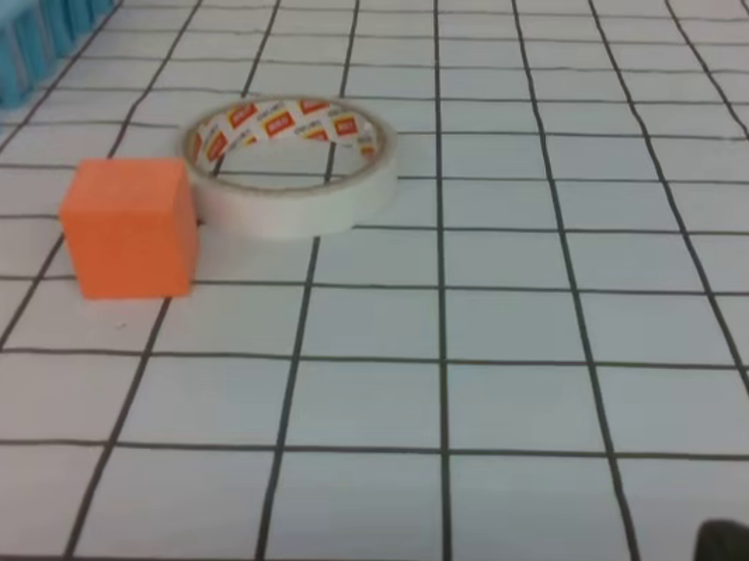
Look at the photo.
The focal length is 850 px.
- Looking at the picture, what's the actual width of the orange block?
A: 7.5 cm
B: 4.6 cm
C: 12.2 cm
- B: 4.6 cm
